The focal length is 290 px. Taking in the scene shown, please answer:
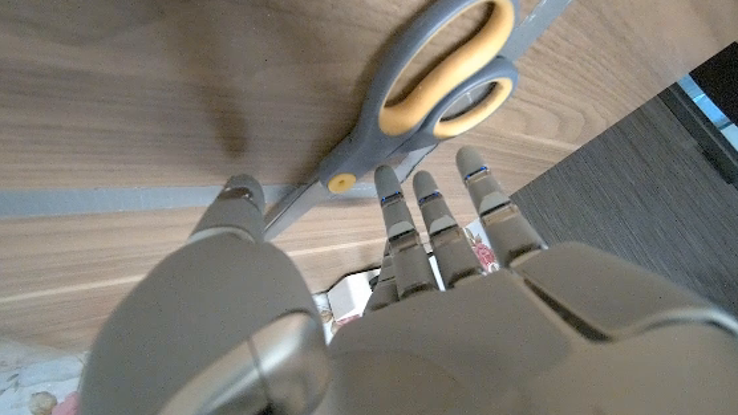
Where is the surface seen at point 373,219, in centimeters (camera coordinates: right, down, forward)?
(0.5, 1.1, 27.9)

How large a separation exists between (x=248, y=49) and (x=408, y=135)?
0.245 ft

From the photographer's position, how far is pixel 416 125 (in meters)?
0.14

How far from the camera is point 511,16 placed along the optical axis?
118 mm

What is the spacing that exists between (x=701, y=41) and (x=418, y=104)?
9.25 inches

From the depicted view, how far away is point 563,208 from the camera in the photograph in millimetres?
1305

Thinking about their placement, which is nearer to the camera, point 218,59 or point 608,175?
point 218,59

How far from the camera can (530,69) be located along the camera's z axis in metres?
0.17

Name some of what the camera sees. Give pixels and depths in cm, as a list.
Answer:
- scissors [440,72]: 12.7 cm

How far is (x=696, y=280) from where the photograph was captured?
1026 millimetres

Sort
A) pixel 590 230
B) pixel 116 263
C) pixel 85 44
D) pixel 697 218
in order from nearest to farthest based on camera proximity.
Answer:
pixel 85 44, pixel 116 263, pixel 697 218, pixel 590 230

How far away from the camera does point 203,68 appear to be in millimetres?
103

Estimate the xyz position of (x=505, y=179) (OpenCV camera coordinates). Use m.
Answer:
(0.145, -0.027, 0.314)

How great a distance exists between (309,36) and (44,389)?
1.346 feet

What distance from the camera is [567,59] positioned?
0.17 m

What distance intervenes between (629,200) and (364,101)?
1438mm

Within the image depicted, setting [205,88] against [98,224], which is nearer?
[205,88]

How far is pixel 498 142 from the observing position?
0.23 meters
